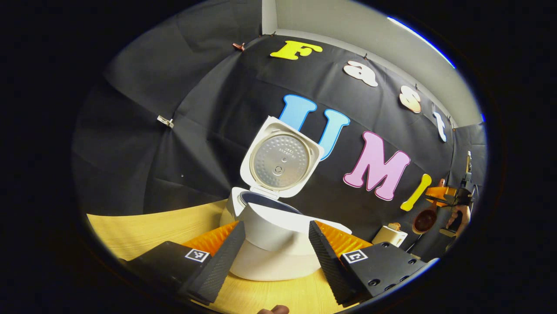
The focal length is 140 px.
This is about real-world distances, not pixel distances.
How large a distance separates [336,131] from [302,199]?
16.00 inches

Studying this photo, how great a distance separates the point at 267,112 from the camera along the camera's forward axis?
0.64 m

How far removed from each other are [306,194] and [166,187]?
2.323 feet

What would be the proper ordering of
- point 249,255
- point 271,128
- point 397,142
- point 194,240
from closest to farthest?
point 194,240 < point 249,255 < point 271,128 < point 397,142

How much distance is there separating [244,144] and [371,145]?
62.6 cm

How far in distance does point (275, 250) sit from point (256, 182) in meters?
0.30

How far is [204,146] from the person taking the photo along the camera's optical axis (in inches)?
25.10

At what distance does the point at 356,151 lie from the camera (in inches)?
23.00

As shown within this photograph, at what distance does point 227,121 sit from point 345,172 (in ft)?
2.10

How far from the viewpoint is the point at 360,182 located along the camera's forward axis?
1.919ft

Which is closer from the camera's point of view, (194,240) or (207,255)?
(207,255)

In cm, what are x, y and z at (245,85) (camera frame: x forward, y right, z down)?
(64.3, -18.5, -46.5)

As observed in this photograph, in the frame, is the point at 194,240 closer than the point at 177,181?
Yes

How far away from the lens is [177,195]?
569 millimetres

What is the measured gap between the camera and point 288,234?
14.9 cm

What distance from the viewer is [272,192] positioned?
1.512 feet

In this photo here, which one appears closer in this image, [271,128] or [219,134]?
[271,128]

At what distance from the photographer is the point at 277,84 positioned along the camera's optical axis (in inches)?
25.46

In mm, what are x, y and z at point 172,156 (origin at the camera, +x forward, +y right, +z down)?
(538, -527, -25)

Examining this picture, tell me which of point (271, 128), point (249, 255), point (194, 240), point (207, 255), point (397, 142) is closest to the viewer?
point (207, 255)

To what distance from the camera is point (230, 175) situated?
26.80 inches

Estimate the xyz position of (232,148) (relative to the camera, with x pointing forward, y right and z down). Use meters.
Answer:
(0.653, -0.228, -0.068)

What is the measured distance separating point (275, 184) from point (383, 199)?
609 mm
